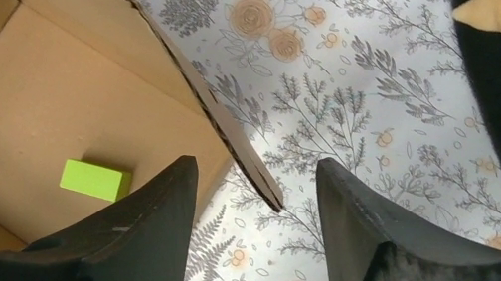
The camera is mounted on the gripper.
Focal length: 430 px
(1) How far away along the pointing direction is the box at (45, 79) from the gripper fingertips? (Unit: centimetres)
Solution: Still 19.6 cm.
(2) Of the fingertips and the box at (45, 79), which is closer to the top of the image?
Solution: The box at (45, 79) is nearer the top of the image than the fingertips.
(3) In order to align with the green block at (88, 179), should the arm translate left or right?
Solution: For the green block at (88, 179), it's left.
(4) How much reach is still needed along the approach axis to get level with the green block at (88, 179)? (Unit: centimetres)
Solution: Looks like 10.4 cm.
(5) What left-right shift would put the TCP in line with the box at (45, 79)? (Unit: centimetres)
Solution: Something like 19.7 cm left.
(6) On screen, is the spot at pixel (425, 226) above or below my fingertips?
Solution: In the photo, the spot at pixel (425, 226) is below the fingertips.
